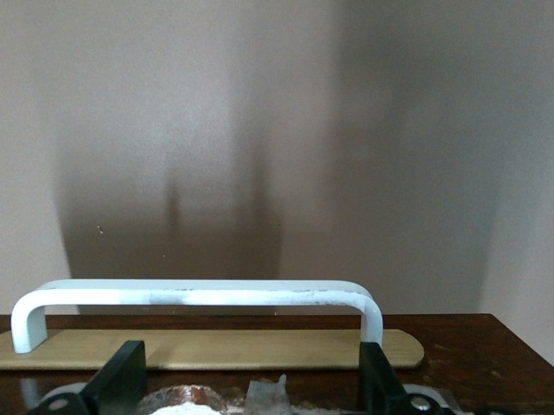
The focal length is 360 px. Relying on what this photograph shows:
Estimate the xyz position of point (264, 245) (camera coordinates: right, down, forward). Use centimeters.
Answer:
(-1.0, 3.2, 29.9)

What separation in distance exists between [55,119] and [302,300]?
235 mm

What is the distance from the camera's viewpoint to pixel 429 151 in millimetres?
278

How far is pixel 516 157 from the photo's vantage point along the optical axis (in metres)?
0.280

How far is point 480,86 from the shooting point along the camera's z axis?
26.5 centimetres

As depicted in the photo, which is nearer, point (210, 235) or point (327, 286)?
point (327, 286)

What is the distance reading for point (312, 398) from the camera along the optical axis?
14.6cm

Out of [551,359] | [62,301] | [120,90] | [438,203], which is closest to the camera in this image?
[62,301]

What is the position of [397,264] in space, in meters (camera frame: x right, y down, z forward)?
(0.103, 0.049, 0.305)

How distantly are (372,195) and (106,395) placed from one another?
22.8 centimetres

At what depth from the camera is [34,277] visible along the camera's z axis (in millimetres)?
305

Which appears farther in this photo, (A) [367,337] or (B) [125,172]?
(B) [125,172]

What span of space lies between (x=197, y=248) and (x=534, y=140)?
279 millimetres

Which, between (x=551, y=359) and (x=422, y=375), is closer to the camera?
(x=422, y=375)

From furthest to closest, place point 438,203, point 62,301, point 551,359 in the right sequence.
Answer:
point 551,359 > point 438,203 > point 62,301

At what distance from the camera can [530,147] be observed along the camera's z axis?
0.911ft

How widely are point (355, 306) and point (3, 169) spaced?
0.940 ft

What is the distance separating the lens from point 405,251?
0.988ft

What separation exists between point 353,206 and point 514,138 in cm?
13.3

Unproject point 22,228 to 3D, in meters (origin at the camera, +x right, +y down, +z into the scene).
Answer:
(-0.210, 0.017, 0.293)

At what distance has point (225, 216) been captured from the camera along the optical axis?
292 mm

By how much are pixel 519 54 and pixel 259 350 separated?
0.886 ft

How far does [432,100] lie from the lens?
26.7 centimetres
